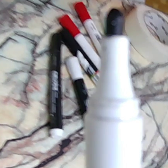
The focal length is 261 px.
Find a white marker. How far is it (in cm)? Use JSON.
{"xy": [113, 122], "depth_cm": 5.8}
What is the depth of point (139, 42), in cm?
44.5
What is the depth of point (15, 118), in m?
0.273
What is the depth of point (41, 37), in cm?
33.9
